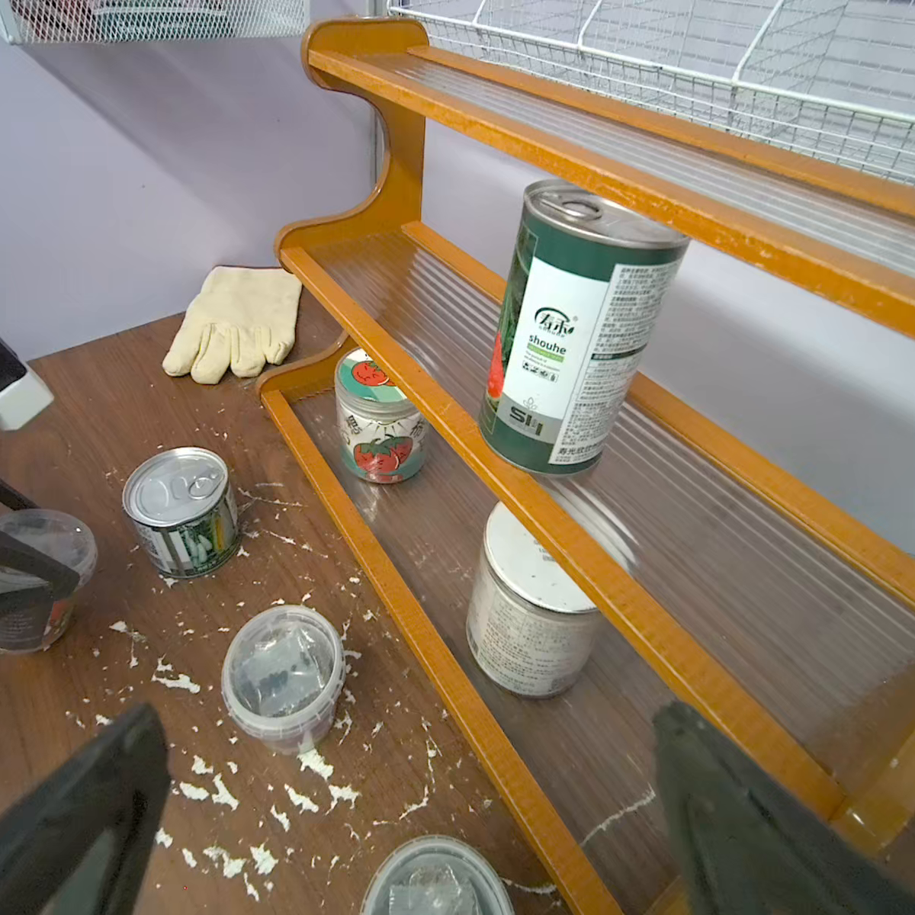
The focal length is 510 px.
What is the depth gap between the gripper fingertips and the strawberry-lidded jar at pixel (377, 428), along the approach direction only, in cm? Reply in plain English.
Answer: For the fingertips to be even with the strawberry-lidded jar at pixel (377, 428), the arm must advance 31.9 cm.
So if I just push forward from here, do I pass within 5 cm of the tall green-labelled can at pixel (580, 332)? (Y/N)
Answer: N.
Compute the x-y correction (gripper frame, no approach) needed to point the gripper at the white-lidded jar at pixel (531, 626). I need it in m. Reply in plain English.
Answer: To center the white-lidded jar at pixel (531, 626) on the tool axis, the gripper moves 0.069 m right and 0.125 m down.
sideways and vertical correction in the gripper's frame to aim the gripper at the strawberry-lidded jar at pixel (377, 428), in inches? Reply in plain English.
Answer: The in-plane displacement from the gripper axis to the strawberry-lidded jar at pixel (377, 428) amounts to 1.0 in left and 3.5 in down.
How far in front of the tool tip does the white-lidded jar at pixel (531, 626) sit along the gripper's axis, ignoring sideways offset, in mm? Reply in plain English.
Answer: Projected onto the approach axis, the distance from the fingertips to the white-lidded jar at pixel (531, 626) comes to 153 mm.
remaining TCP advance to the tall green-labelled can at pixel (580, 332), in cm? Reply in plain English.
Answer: For the fingertips to be even with the tall green-labelled can at pixel (580, 332), the arm must advance 15.9 cm.
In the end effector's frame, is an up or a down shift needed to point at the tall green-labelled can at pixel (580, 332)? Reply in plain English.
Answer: In the gripper's frame, pointing straight at the tall green-labelled can at pixel (580, 332) requires the gripper to move up.
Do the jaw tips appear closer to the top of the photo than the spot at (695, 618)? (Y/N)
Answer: N.
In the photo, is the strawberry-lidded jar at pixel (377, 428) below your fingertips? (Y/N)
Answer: N.
